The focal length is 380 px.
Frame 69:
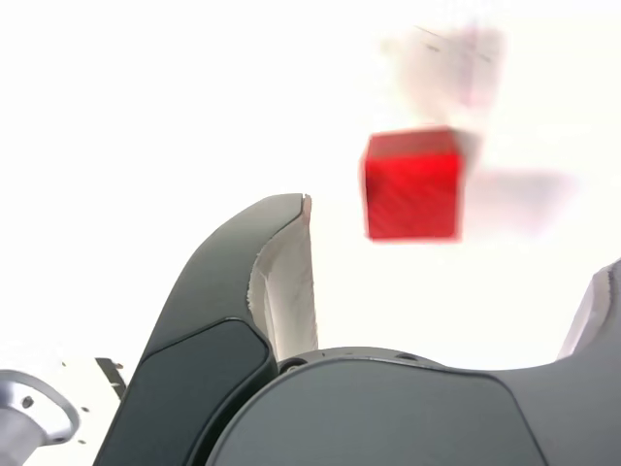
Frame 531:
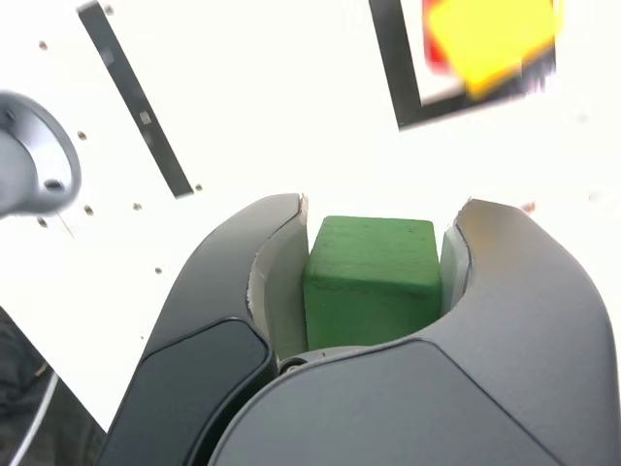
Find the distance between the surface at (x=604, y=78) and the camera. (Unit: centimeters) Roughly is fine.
23 centimetres.
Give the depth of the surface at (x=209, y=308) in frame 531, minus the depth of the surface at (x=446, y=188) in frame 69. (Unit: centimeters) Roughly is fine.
-8 centimetres.
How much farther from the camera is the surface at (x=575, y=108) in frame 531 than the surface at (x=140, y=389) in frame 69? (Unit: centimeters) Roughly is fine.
17 centimetres.
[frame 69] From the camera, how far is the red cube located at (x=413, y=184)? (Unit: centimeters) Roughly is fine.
16 centimetres.
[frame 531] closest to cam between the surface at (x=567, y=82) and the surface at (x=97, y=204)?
The surface at (x=567, y=82).
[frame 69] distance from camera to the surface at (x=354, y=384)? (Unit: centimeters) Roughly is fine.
6 centimetres.
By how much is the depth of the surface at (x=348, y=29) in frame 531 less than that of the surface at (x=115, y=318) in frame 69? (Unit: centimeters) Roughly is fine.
7 centimetres.
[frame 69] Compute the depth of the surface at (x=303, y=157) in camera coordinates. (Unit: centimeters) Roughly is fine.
21 centimetres.
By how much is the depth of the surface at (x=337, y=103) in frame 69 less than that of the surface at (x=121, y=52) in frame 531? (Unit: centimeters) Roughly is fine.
8 centimetres.
